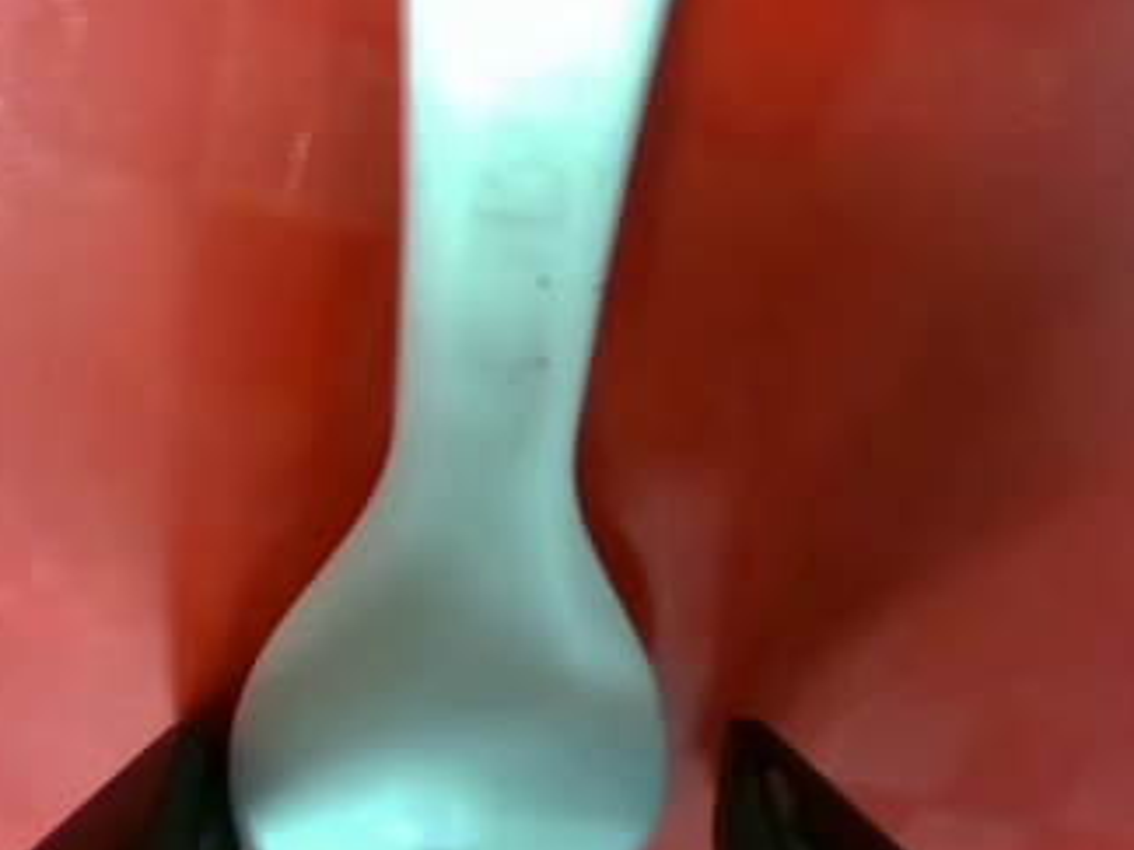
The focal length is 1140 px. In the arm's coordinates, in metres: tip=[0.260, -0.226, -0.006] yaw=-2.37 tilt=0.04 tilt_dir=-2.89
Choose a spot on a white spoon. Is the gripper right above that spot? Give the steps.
White spoon: pixel (453, 732)
Going straight down, the gripper lands at: (470, 775)
Offset right in the image ≈ -0.001 m
Offset up in the image ≈ 0.012 m
Image right, in the arm's axes = (cos(yaw), sin(yaw)) = (cos(-2.37), sin(-2.37)) = (-0.717, -0.697)
Image up, in the arm's axes = (-sin(yaw), cos(yaw)) = (0.697, -0.717)
Move = offset right × image right + offset up × image up = -0.001 × (-0.717, -0.697) + 0.012 × (0.697, -0.717) = (0.009, -0.008) m
Goal = tip + move = (0.260, -0.226) + (0.009, -0.008) = (0.269, -0.234) m
Distance to move = √(0.009² + (-0.008)²) = 0.012 m
Lined up (within 0.02 m)? 0.012 < 0.02, so yes
